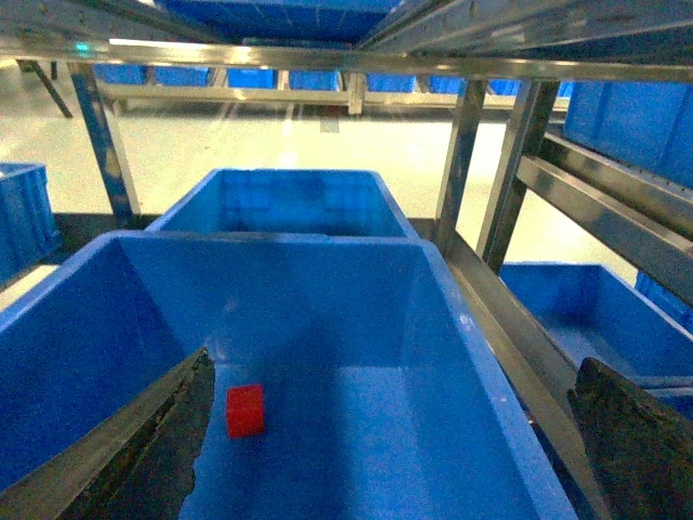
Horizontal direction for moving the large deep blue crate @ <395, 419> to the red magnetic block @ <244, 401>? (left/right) left
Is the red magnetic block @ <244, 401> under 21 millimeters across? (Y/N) N
